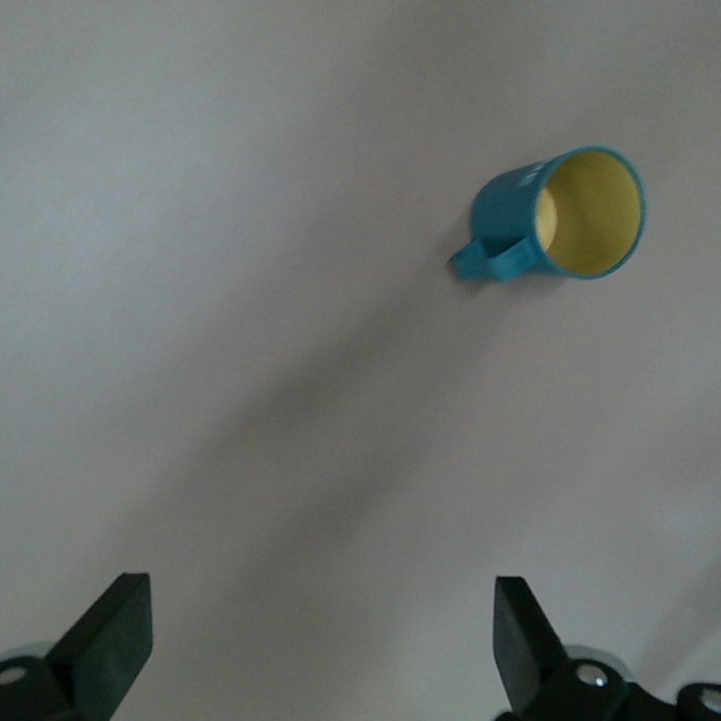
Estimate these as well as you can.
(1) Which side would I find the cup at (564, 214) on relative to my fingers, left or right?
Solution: right
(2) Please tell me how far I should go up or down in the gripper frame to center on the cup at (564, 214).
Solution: 0.152 metres up
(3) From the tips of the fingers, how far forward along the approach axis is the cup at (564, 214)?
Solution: approx. 0.282 metres
